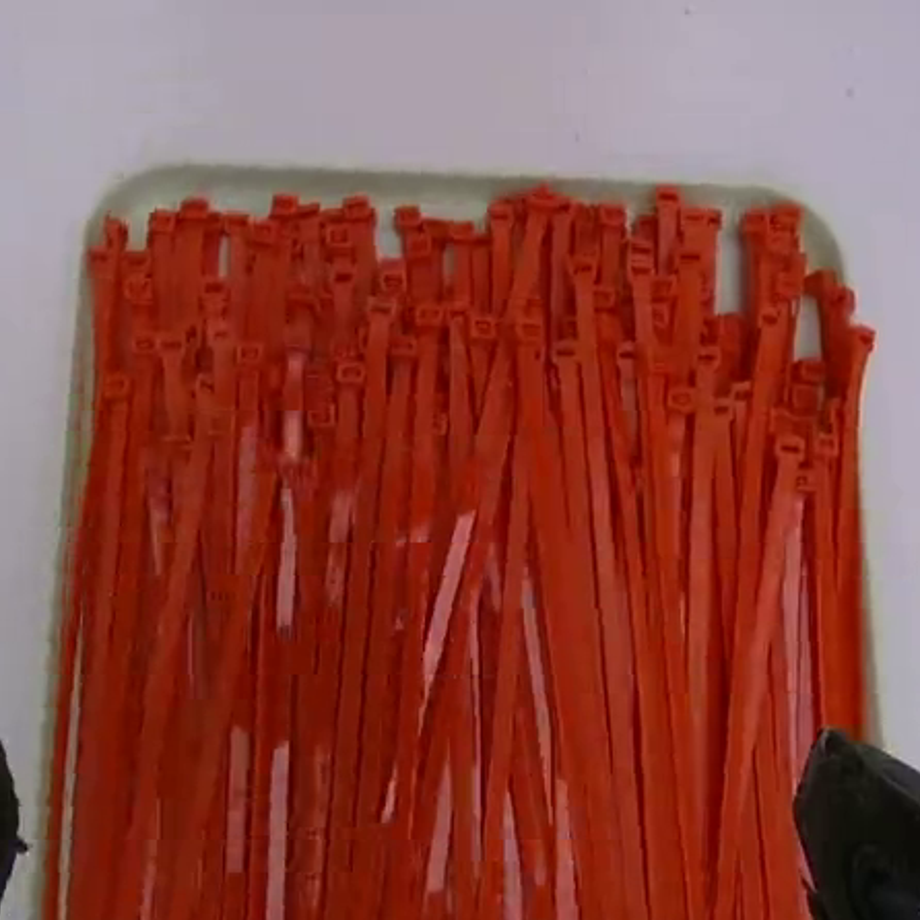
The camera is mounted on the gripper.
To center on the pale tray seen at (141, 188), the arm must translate left.
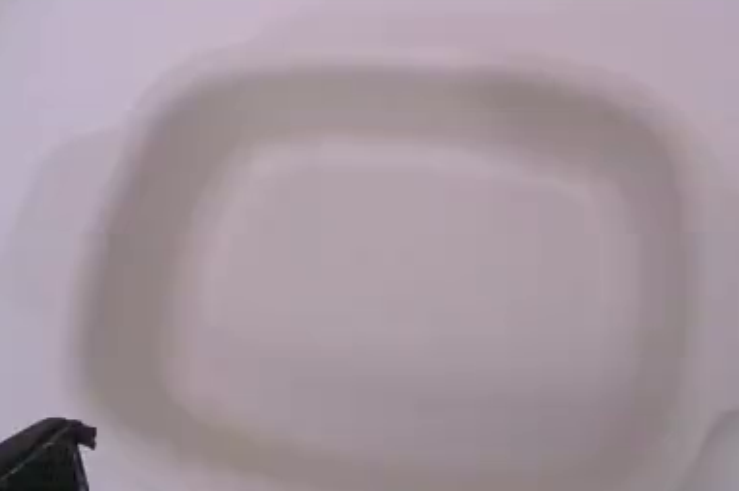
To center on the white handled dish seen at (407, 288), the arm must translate left.
